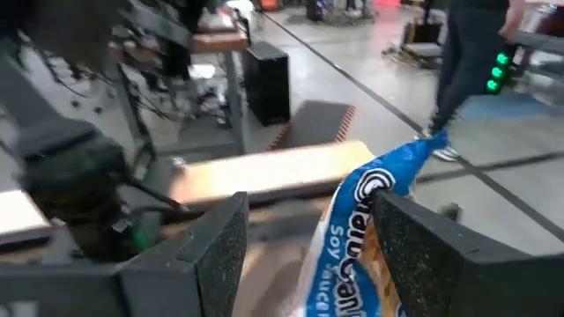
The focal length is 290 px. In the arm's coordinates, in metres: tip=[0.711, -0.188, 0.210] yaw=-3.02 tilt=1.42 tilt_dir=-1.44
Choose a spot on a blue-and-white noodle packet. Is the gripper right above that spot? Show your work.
Blue-and-white noodle packet: pixel (336, 291)
Going straight down, the gripper lands at: (308, 273)
Error right in the picture: about 0.013 m
Error up in the picture: about -0.005 m
Picture right, in the arm's axes = (cos(yaw), sin(yaw)) = (cos(-3.02), sin(-3.02)) = (-0.993, -0.121)
Picture up, in the arm's axes = (-sin(yaw), cos(yaw)) = (0.121, -0.993)
Move = error right * picture right + error up * picture up = 0.013 * (-0.993, -0.121) + (-0.005) * (0.121, -0.993) = (-0.014, 0.003) m
New position = tip + move = (0.711, -0.188) + (-0.014, 0.003) = (0.697, -0.185) m
Distance to move = sqrt((-0.014)^2 + 0.003^2) = 0.014 m
Lined up (within 0.02 m)? 0.014 < 0.02, so yes
